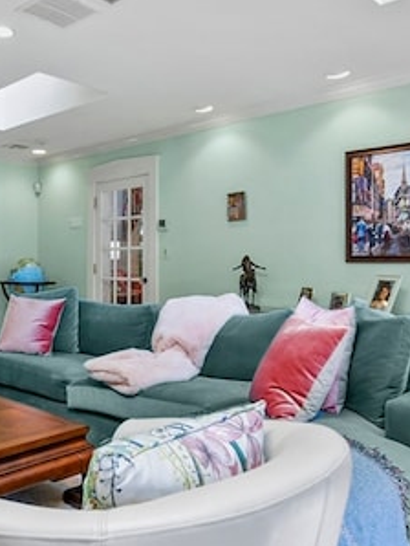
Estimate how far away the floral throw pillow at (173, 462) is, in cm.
99.3
